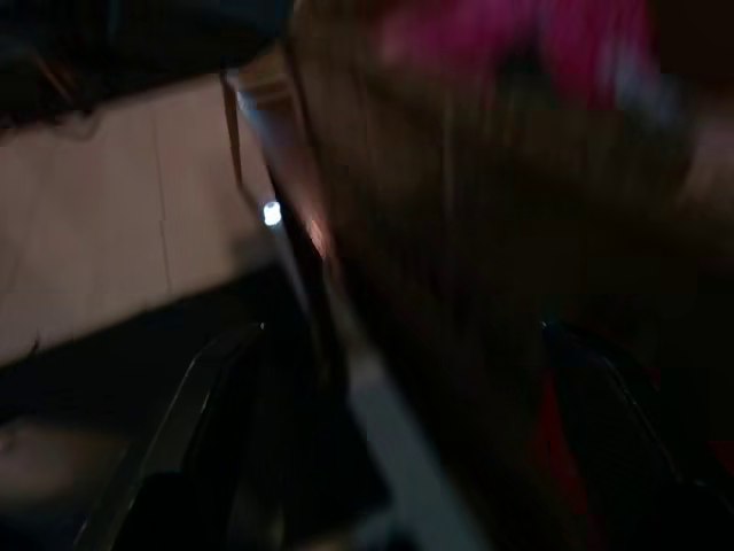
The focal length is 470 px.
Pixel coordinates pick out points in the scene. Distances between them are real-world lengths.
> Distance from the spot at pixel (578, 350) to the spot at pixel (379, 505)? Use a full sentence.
The spot at pixel (578, 350) lies at a distance from the spot at pixel (379, 505) of about 0.883 m.
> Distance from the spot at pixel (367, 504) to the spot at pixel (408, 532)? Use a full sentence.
The spot at pixel (367, 504) lies at a distance from the spot at pixel (408, 532) of about 0.088 m.
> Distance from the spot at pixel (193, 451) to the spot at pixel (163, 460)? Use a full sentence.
The spot at pixel (193, 451) lies at a distance from the spot at pixel (163, 460) of about 0.004 m.
